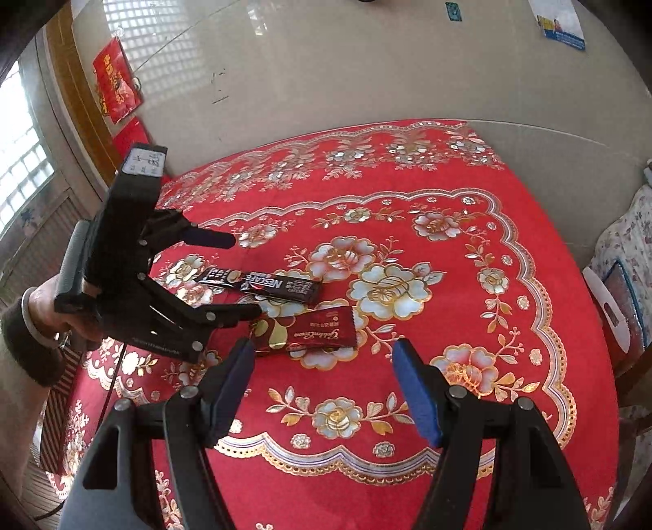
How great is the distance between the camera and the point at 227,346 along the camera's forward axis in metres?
0.193

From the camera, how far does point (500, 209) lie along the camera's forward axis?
0.212 meters

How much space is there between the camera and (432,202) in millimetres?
246

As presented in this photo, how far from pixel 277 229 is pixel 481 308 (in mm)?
224

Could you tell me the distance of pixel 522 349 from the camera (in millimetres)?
125

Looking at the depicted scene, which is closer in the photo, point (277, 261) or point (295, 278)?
point (295, 278)

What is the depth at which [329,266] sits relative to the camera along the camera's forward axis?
22.4 centimetres

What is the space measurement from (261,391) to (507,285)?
0.665ft

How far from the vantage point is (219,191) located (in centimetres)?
41.7

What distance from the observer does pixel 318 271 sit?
0.731 ft

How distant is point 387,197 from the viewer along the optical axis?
27.0 centimetres

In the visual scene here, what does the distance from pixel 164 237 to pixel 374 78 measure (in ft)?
1.609

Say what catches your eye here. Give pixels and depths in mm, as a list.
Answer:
- wrapper (310, 332): 174 mm

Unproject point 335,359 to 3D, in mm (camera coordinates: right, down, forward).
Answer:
(8, 57, 165)

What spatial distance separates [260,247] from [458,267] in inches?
7.85

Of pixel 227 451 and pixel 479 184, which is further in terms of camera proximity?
pixel 479 184

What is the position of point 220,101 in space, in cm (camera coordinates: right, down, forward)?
(-24.8, -41.9, 46.2)

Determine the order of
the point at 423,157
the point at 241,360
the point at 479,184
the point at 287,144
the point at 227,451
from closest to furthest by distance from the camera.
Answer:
1. the point at 241,360
2. the point at 227,451
3. the point at 479,184
4. the point at 423,157
5. the point at 287,144
